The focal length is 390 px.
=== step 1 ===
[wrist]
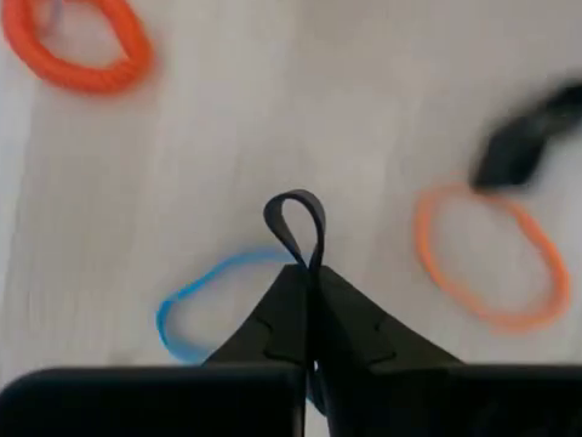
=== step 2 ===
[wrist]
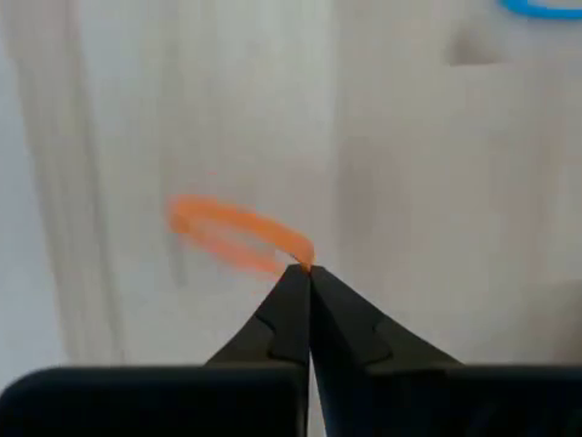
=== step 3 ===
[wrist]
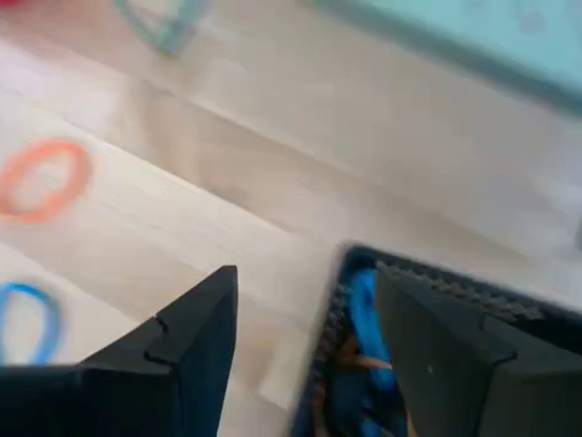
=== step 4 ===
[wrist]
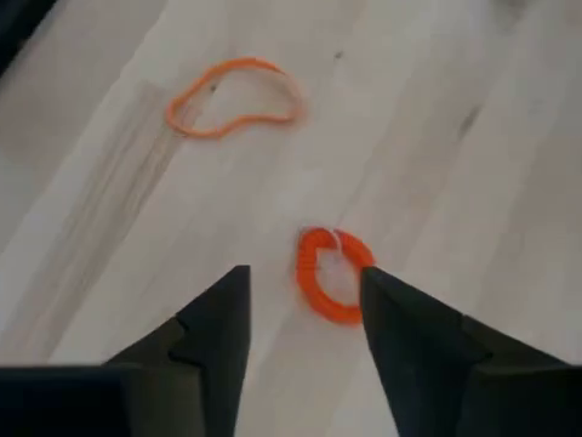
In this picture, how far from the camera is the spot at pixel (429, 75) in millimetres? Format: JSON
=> {"value_mm": 241}
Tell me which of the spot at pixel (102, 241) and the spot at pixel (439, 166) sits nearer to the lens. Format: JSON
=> {"value": "spot at pixel (102, 241)"}
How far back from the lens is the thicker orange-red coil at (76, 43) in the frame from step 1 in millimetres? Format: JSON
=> {"value_mm": 147}
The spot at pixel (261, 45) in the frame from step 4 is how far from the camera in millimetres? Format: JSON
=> {"value_mm": 221}
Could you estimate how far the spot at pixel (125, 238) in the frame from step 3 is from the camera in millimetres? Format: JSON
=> {"value_mm": 250}
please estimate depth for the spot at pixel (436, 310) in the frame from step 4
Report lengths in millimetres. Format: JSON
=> {"value_mm": 81}
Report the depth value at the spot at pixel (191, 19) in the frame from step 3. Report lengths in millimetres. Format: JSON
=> {"value_mm": 264}
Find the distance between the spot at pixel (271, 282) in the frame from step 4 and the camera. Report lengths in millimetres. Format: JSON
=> {"value_mm": 210}
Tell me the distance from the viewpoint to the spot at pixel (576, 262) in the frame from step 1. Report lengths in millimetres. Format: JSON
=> {"value_mm": 165}
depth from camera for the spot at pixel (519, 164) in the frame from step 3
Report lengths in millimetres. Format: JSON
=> {"value_mm": 232}
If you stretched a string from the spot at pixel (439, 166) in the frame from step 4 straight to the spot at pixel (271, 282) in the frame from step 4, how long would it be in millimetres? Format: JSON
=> {"value_mm": 120}
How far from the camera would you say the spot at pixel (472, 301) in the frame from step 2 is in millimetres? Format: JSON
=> {"value_mm": 180}
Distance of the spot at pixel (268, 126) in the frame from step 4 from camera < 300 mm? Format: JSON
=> {"value": true}
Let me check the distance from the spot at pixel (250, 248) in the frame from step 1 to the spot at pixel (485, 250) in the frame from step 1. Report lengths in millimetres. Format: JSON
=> {"value_mm": 95}
